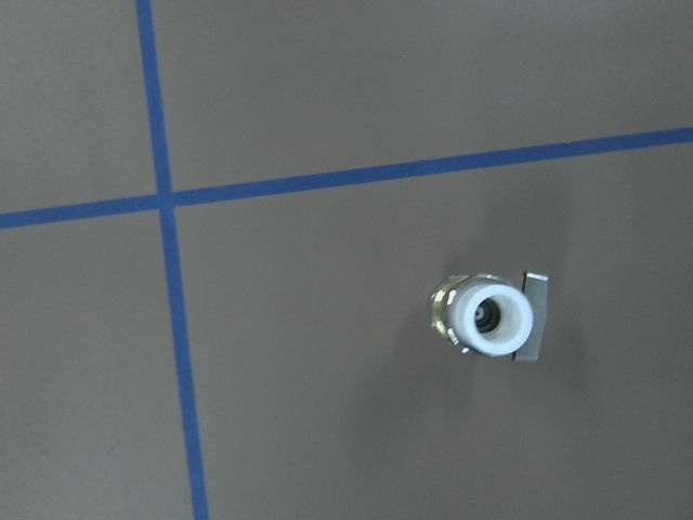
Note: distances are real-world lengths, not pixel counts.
The straight-line distance between the spot at (388, 399) and the spot at (205, 95) is 0.235m.
By my estimate, the spot at (296, 61) is 0.334m from the camera.
Seen from the camera, the spot at (275, 445) lies at a depth of 0.332m.
Relative to the camera, the spot at (492, 407) sits at a depth of 0.335m.
In camera coordinates, the spot at (8, 172) has a depth of 0.329m.
The camera is separated from the spot at (205, 95) by 0.333m.
The real-world distance between the spot at (492, 407) and the spot at (275, 445) is approximately 0.146m.
The spot at (388, 399) sits 0.334m from the camera.
